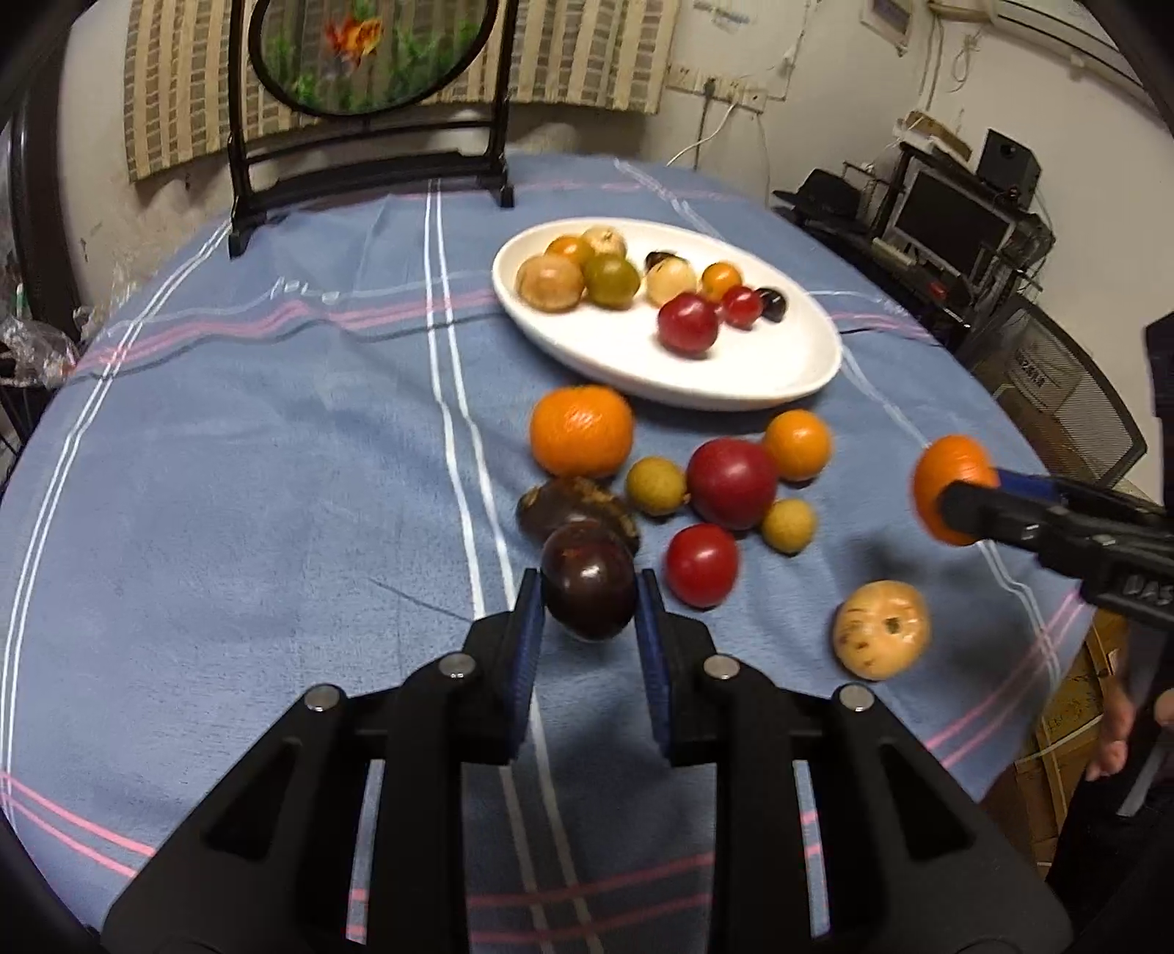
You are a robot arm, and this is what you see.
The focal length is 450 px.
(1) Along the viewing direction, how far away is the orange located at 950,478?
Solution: Approx. 0.125 m
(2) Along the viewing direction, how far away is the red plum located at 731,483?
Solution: Approx. 0.182 m
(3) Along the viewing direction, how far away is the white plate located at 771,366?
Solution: Approx. 0.292 m
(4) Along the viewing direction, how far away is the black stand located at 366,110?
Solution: Approx. 0.360 m
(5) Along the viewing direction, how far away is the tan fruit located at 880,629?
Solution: Approx. 0.144 m
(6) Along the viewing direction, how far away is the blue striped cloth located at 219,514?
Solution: Approx. 0.162 m
